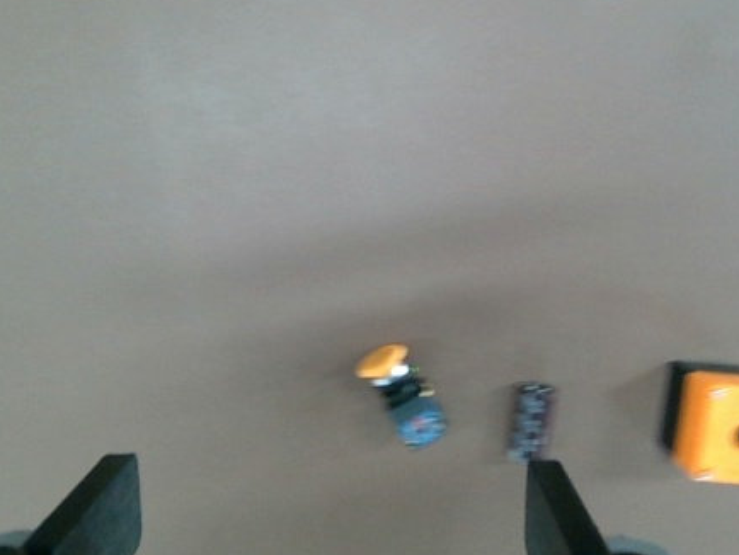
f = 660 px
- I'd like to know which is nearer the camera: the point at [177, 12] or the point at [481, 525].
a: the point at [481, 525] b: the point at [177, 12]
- b
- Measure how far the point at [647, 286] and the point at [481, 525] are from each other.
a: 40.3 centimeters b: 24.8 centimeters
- b
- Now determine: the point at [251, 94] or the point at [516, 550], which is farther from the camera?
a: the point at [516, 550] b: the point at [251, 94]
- a
